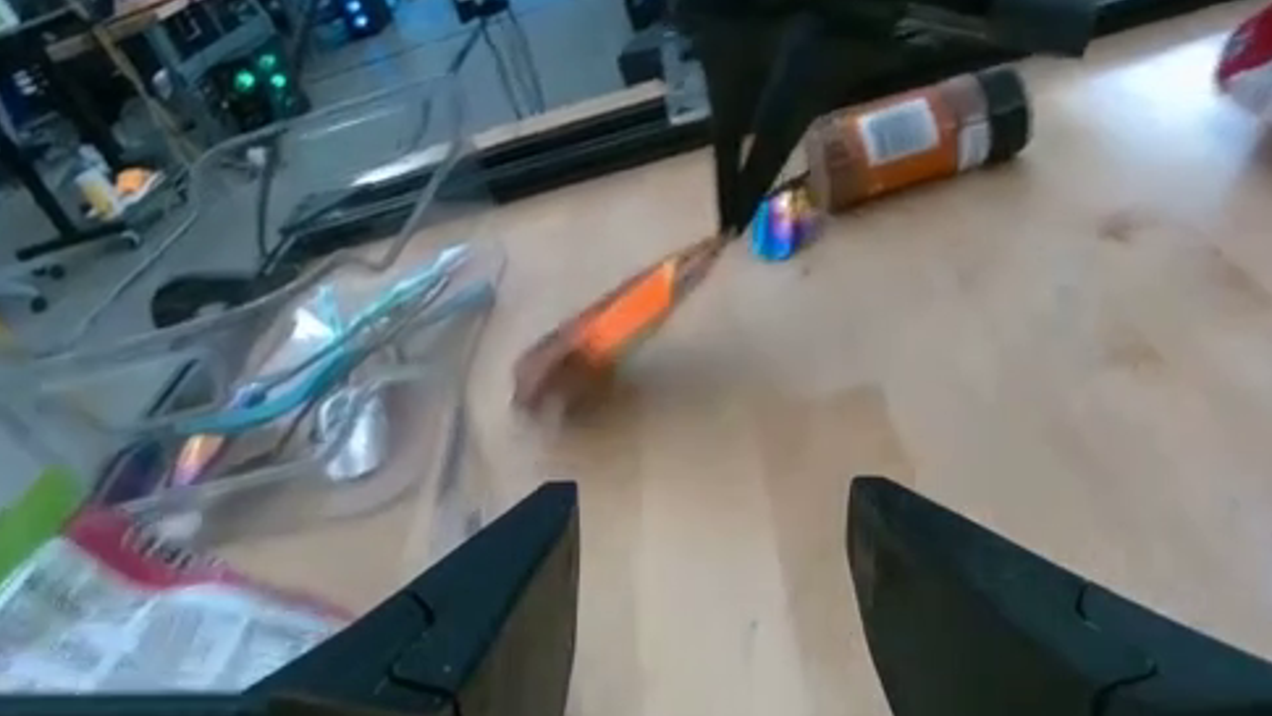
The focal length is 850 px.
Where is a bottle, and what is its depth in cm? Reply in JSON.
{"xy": [927, 135], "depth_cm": 40.7}
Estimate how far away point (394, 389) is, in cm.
41.9
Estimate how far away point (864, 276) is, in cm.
38.3
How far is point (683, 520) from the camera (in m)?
0.295
